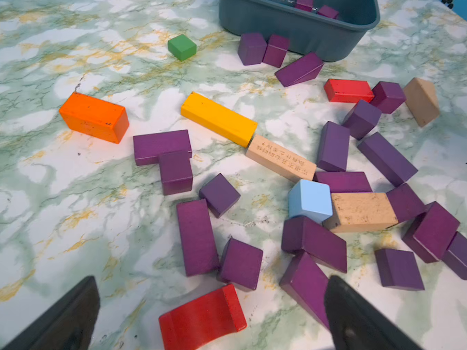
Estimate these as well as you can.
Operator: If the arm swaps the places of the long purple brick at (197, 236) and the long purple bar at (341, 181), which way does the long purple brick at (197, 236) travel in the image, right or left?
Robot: right
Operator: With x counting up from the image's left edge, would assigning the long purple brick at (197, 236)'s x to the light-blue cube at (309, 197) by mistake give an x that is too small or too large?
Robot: too small
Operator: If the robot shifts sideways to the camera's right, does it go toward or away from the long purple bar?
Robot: toward
